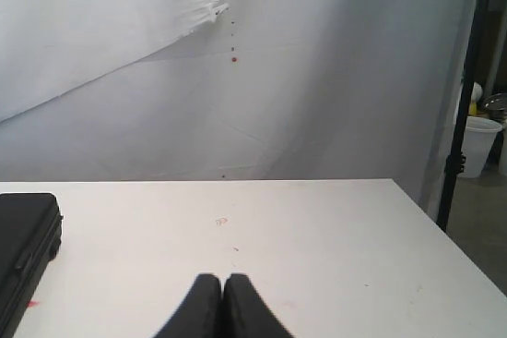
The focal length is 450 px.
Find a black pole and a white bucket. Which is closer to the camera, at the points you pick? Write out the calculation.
Black pole: at (454, 162), depth ≈ 96.3 cm
White bucket: at (481, 131), depth ≈ 257.4 cm
Comparison: 96.3 < 257.4
Closer to the camera: black pole
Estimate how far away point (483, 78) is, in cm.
361.1
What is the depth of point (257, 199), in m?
0.650
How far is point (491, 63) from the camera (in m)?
3.562
